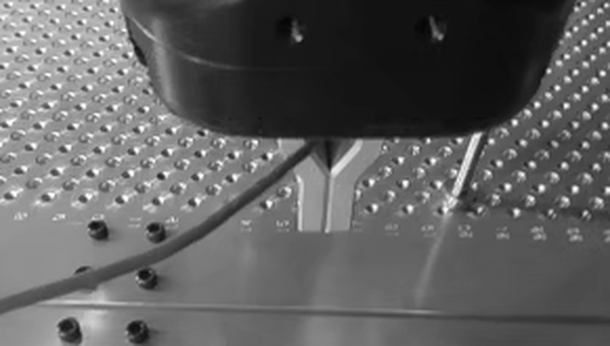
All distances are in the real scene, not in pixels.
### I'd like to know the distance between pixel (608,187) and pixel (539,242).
About 6.9 centimetres.

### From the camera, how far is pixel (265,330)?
Somewhere near 29.7 centimetres.

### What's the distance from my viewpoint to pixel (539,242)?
Roughly 35.1 centimetres from the viewpoint.

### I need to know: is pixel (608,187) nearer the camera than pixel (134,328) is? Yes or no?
no

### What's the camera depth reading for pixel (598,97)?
Maybe 45.3 centimetres.

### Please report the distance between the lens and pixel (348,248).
I'd estimate 33.7 centimetres.

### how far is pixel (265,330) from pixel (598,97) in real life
~29.9 centimetres

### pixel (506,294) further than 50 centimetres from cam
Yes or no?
no

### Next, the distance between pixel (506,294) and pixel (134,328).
Close to 18.3 centimetres.

